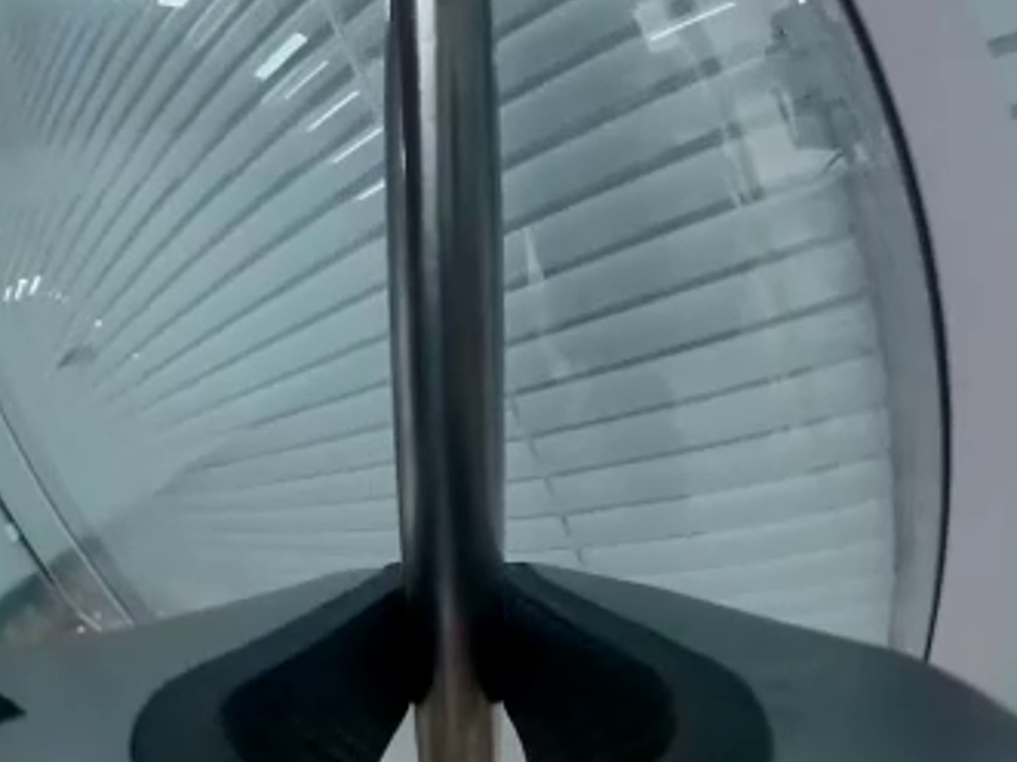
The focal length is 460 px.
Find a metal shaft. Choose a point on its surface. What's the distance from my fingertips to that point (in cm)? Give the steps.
Where the fingertips would meet: pixel (423, 545), depth ~ 10.7 cm
Metal shaft: pixel (440, 118), depth ~ 8.3 cm
Forward = object depth - fingertip depth = 8.3 - 10.7 = -2.4 cm
Right of the fingertips ~ 0.5 cm
Down from the fingertips ~ -9.2 cm
Total distance = sqrt(forward**2 + right**2 + down**2) = sqrt((-2.4)**2 + 0.5**2 + (-9.2)**2) = 9.5 cm
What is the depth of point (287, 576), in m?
0.36
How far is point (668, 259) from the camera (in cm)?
16.0
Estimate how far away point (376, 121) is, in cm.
18.8
